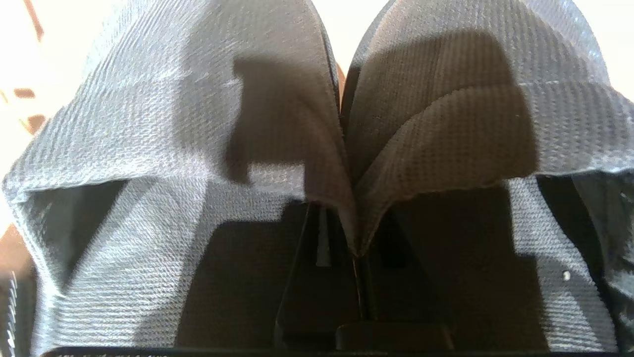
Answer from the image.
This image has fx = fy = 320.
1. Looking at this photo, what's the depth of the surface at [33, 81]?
I'd estimate 40.0 cm.
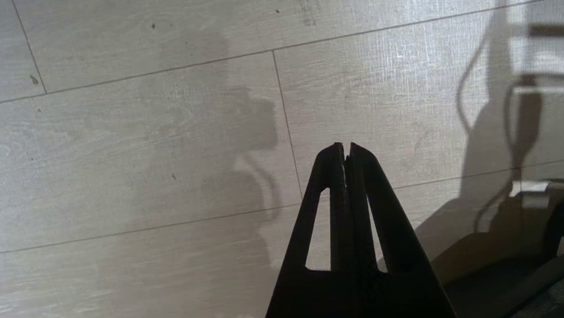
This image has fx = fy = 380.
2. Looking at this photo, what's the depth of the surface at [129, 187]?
I'd estimate 52.5 cm.
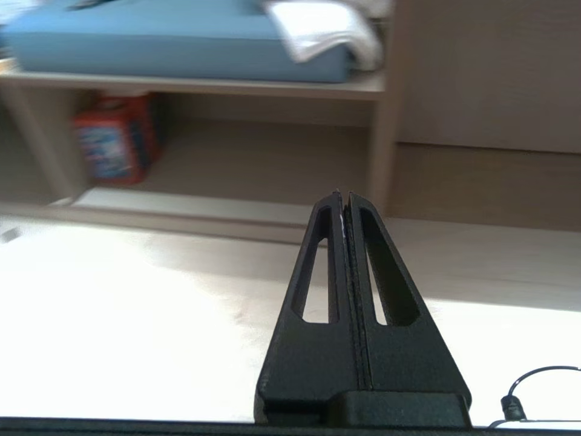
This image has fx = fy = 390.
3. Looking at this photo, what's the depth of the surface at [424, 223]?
I'd estimate 107.6 cm.
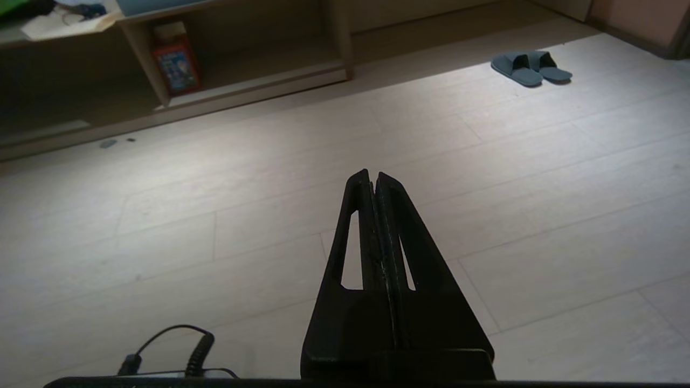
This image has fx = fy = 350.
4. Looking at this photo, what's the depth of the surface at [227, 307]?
I'd estimate 84.1 cm.
